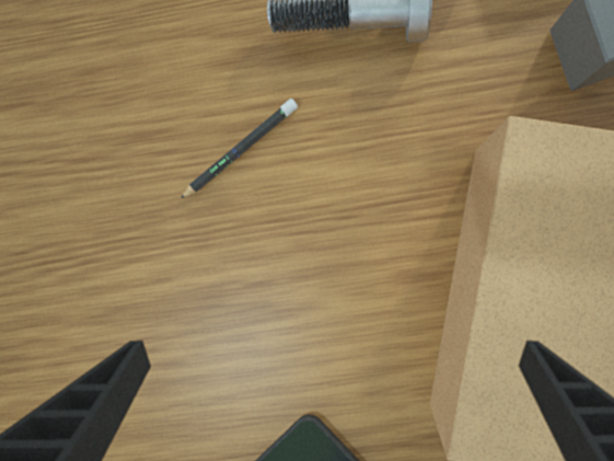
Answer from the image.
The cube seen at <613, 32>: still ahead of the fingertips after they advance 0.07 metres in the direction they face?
yes
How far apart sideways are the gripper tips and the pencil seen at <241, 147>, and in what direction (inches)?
2.7 inches left
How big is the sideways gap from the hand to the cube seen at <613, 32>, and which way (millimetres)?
154 millimetres right
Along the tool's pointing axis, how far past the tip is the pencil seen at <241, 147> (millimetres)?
~194 millimetres
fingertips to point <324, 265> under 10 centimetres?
no
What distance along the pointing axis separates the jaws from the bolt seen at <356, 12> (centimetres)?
~20.8 centimetres
